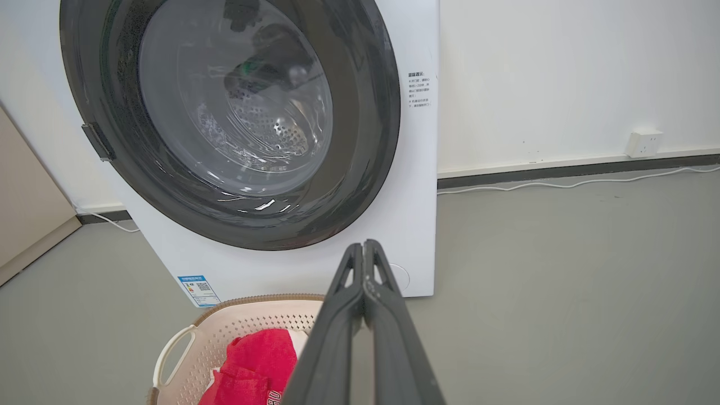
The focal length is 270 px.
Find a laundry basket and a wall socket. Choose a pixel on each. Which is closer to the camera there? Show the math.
Laundry basket: pixel (241, 326), depth ≈ 57.1 cm
Wall socket: pixel (644, 144), depth ≈ 96.4 cm
Depths: 57.1 < 96.4
Closer: laundry basket
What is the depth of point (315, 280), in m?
0.64
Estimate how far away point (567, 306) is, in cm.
60.3
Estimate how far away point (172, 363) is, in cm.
60.5
